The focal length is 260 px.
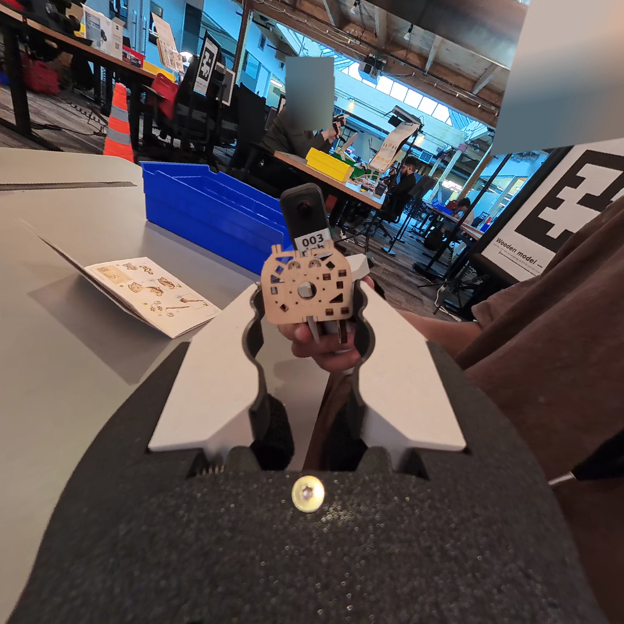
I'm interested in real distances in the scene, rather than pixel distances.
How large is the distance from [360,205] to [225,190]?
1.431 meters

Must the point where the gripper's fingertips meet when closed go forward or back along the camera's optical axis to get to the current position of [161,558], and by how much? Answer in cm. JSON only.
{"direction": "back", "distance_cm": 11.1}

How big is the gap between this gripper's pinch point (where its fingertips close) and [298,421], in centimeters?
19.4

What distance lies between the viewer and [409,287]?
3037 millimetres

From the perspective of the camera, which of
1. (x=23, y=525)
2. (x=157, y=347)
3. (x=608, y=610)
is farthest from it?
(x=157, y=347)

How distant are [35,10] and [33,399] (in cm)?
296.5

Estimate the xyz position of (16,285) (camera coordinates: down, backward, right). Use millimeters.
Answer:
(-29, -285, -321)

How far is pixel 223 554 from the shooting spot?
4.2 cm

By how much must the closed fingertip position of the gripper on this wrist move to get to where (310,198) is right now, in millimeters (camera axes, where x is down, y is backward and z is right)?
(-102, -116, -1)

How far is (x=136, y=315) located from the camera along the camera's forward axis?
0.935 ft

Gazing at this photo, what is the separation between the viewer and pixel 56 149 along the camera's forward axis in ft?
6.817

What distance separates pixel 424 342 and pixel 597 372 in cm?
20.0

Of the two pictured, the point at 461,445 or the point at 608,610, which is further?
the point at 608,610

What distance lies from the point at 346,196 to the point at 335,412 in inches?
64.59

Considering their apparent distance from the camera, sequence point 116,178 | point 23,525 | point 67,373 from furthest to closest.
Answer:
point 116,178
point 67,373
point 23,525

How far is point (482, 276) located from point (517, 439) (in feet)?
12.311

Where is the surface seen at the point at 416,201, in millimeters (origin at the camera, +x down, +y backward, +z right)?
(-1687, -4014, 1607)

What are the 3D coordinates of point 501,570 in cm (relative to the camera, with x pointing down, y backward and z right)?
(4.0, -4.1, 3.0)

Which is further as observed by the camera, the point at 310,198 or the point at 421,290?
the point at 421,290

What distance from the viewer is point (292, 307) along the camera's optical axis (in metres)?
0.132

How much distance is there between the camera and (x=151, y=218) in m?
0.509

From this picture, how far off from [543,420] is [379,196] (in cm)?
212.3

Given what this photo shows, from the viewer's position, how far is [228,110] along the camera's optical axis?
3111 mm

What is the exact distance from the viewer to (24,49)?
301.8cm

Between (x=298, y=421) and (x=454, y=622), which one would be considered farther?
(x=298, y=421)

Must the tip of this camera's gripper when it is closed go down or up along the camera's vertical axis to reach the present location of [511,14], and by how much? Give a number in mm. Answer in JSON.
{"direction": "up", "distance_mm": 3138}

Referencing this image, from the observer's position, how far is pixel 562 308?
0.233 metres
